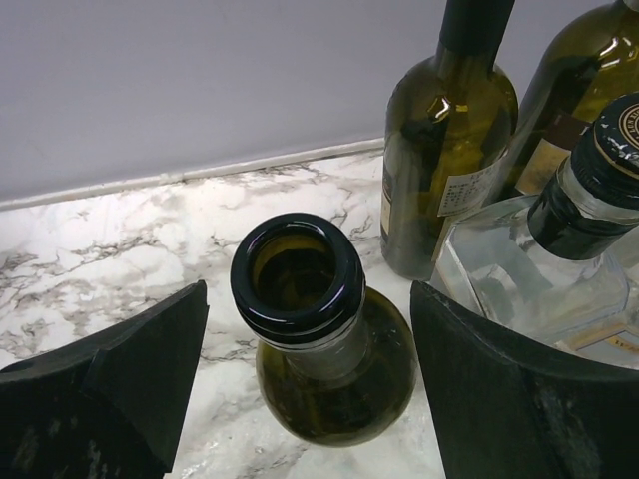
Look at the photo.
**Is the glossy green wine bottle at (451, 115) on the gripper's right or left side? Answer in a sentence.**
For the glossy green wine bottle at (451, 115), it's right.

**Which direction and how far sideways to align the fingertips with the dark green wine bottle at (360, 394)? Tell me briefly.**
Should be 2.0 centimetres right.

**Measured only along the gripper's pointing direction, how far away from the fingertips is the glossy green wine bottle at (451, 115)? Tell me briefly.**
Estimated 9.7 centimetres.

